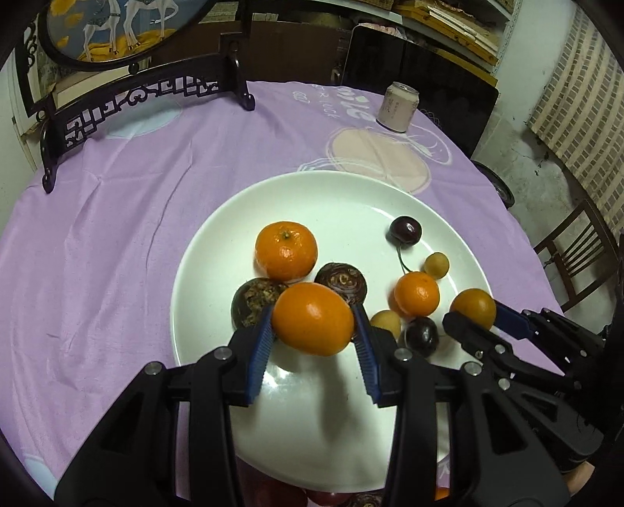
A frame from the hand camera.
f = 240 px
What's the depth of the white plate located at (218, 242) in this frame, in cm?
Around 16 cm.
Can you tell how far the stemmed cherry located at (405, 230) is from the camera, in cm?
Its depth is about 21 cm.
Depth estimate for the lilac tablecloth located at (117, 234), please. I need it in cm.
17 cm.
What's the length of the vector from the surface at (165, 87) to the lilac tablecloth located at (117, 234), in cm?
Around 29 cm, point to point.
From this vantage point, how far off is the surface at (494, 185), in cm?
104 cm.
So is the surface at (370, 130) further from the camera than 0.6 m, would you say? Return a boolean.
False
